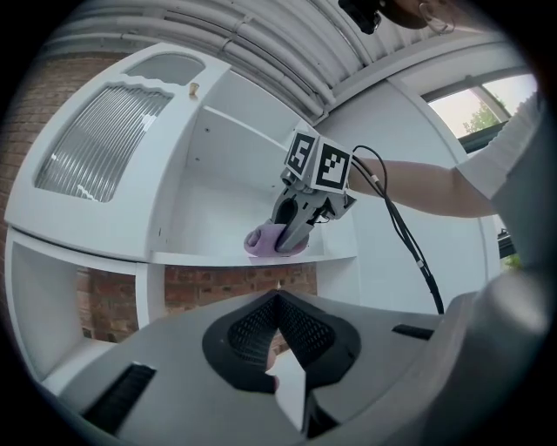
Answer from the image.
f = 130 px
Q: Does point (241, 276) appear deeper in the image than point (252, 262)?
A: yes
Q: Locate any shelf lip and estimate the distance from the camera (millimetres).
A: (218, 259), 184 mm
